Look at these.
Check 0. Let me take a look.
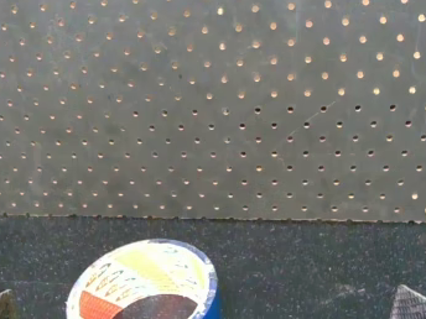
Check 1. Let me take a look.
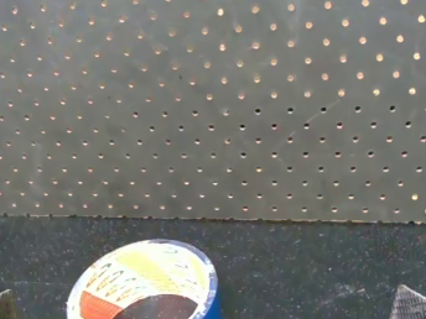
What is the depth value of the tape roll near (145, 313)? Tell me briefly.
Estimated at 28.3 cm.
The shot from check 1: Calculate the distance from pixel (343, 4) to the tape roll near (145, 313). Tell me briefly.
Close to 25.7 cm.
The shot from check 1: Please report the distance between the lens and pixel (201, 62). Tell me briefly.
Maybe 31.6 cm.
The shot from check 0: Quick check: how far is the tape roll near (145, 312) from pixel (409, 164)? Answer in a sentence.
It's about 23.3 cm.
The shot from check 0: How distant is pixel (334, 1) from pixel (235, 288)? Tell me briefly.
Best guess: 21.7 cm.
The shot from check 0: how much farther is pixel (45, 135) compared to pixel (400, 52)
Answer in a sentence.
Pixel (45, 135) is 7.0 cm farther back.
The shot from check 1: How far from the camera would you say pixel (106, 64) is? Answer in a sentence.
The depth is 32.8 cm.
